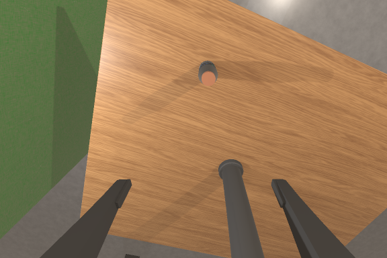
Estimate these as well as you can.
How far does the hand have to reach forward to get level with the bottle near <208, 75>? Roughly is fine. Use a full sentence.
Depth-wise, along the approach, the bottle near <208, 75> lies in front of the fingers by 11 inches.

